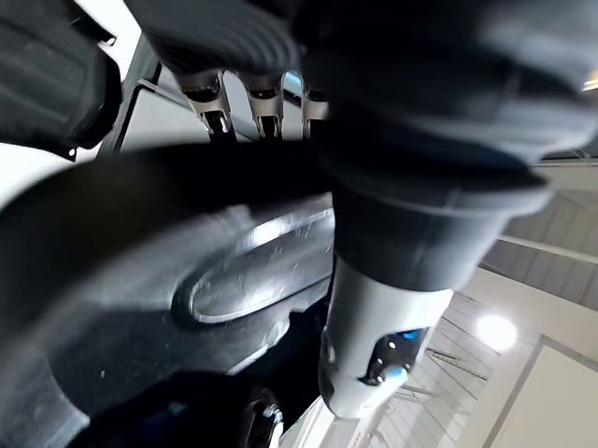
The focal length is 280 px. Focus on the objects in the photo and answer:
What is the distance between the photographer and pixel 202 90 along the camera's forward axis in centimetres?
12.5

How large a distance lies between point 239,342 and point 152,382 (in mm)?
36

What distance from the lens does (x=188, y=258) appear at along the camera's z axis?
8.0 centimetres

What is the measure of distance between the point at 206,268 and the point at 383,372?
62mm

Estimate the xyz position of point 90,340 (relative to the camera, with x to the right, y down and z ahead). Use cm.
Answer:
(-5.8, 2.9, 7.4)

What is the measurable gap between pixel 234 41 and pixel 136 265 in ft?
0.208

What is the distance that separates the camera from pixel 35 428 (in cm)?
7.6

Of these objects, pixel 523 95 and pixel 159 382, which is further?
pixel 159 382

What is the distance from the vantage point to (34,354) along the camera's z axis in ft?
0.216

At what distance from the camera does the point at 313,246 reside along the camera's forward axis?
0.396 feet

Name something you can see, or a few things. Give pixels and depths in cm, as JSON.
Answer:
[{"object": "housing", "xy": [140, 260], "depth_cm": 7.1}]

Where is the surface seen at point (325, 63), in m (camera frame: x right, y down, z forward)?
(0.004, -0.036, 0.060)

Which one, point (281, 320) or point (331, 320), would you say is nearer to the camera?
point (331, 320)

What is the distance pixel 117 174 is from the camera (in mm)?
70

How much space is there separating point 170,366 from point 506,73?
0.390 ft

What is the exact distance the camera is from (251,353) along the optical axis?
0.413 feet

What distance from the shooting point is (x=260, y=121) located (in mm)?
156

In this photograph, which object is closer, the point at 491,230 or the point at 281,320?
the point at 491,230
